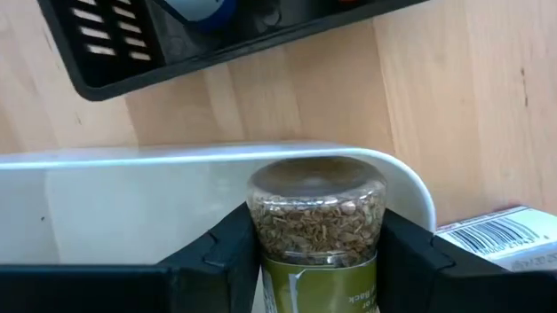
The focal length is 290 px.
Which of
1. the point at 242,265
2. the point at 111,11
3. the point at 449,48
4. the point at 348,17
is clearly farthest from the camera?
the point at 449,48

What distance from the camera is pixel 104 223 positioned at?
174 millimetres

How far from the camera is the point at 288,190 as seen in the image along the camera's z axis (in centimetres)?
8.0

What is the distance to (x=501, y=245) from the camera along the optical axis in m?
0.134

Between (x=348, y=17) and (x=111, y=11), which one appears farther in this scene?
(x=111, y=11)

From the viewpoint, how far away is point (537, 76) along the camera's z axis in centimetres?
15.1

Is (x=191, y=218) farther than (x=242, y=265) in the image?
Yes

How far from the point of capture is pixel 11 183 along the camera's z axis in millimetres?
168

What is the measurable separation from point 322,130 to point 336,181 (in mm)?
81

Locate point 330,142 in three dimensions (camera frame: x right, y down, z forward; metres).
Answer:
(0.028, -0.008, 0.155)

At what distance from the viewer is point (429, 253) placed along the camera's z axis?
0.064 meters

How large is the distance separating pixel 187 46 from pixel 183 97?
0.027 meters

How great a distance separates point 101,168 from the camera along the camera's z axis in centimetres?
16.8

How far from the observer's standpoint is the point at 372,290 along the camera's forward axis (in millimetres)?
80

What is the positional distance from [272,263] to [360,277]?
0.024 meters

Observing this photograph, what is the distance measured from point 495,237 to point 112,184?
0.688 feet

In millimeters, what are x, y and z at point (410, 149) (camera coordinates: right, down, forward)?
(74, -4, 160)

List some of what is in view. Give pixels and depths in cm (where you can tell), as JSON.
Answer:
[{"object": "spice jar", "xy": [317, 218], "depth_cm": 7.3}, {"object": "white bin", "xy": [414, 189]}]
